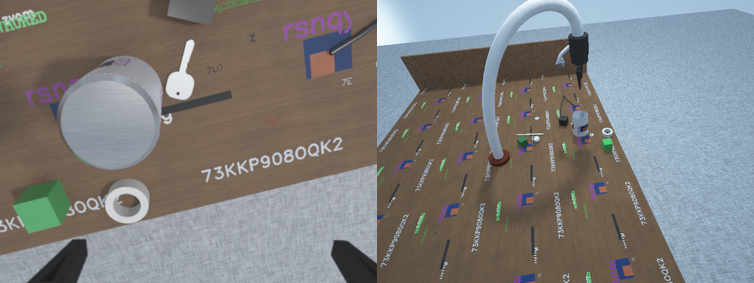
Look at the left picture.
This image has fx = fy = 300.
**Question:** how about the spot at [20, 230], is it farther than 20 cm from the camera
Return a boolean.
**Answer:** True

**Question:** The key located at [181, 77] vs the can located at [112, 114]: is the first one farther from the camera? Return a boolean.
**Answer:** True

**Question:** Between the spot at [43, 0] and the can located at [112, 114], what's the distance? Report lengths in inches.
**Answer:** 6.1 in.

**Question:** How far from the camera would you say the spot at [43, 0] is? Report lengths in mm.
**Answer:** 281 mm.

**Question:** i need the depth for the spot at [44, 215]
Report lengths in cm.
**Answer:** 32.7 cm.

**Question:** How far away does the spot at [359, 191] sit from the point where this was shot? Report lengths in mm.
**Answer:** 1225 mm.

